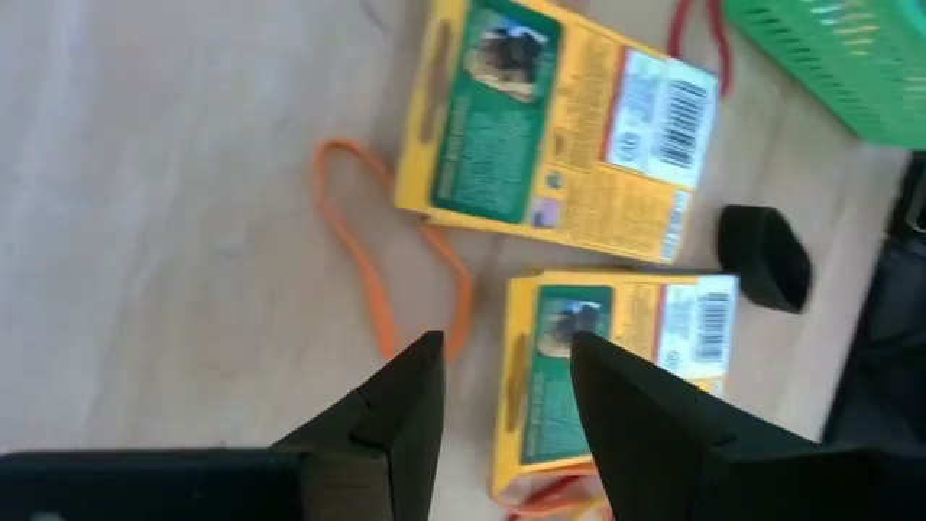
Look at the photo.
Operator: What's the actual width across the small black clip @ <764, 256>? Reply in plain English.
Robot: It's about 36 millimeters across.
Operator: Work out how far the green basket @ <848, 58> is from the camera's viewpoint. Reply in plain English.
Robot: Close to 167 millimeters.
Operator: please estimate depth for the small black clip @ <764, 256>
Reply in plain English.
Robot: It's roughly 191 millimeters from the lens.
